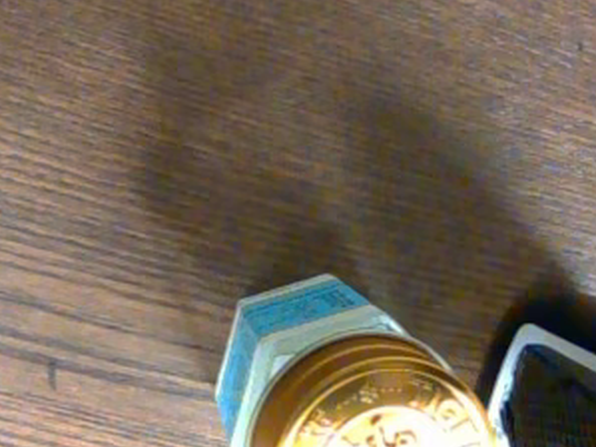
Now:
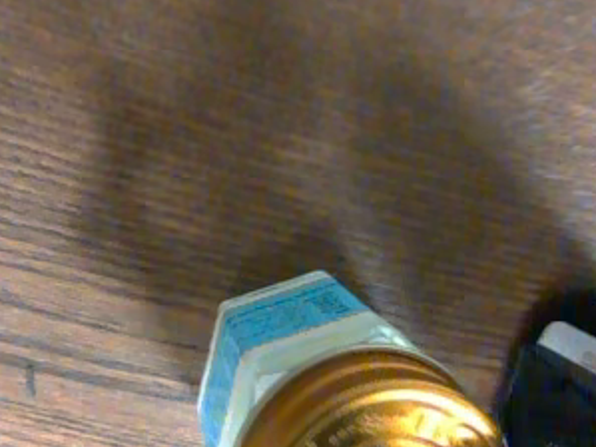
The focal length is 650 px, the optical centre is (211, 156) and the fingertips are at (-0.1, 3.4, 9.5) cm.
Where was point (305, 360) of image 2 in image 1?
[315, 342]
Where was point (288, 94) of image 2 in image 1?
[282, 119]
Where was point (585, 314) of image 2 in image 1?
[556, 319]
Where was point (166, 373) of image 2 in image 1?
[174, 371]
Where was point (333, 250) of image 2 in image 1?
[324, 259]
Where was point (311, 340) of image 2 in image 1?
[320, 327]
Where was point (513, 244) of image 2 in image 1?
[489, 254]
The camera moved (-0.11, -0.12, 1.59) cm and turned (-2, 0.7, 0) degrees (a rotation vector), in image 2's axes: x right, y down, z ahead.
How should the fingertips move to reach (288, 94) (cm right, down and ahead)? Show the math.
Match in image 1: (282, 119)
Lens distortion: small, but there's too little parallax to triangulate reliably
Depth by eye: about 13.4 cm
Right of the camera = (x - centre x) * depth / focal length = (288 - 211) * 13.4 / 650 = 1.6 cm
Down from the camera = (y - centre y) * depth / focal length = (94 - 156) * 13.4 / 650 = -1.3 cm
Offset = (right, down, depth) - fingertips = (1.6, -1.3, 13.4) - (-0.1, 3.4, 9.5) = (1.7, -4.7, 3.9) cm
Is that point where the fingertips would close? no
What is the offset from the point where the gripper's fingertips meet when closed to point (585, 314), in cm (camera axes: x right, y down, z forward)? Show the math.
Match in image 1: (556, 319)
Lens distortion: small
With the camera's turn undone = (556, 319) rotated by (2, -0.7, 0) degrees = (543, 294)
Shift in x = 543 - 585 = -42 px
Pixels from centre = 543 - 211 = 332 px
Depth = (focal length * move right - pixels from centre * move ahead) / shift = (650 * (-0.11) - 332 * 1.59) / (-42) = (-71.5 - 527.88) / (-42) = -599.38 / (-42) = 14.3 cm
Right of the camera = (x - centre x) * depth / focal length = (585 - 211) * 14.3 / 650 = 8.2 cm
Down from the camera = (y - centre y) * depth / focal length = (314 - 156) * 14.3 / 650 = 3.5 cm
Offset = (right, down, depth) - fingertips = (8.2, 3.5, 14.3) - (-0.1, 3.4, 9.5) = (8.3, 0.1, 4.8) cm
Is that point where the fingertips would close? no
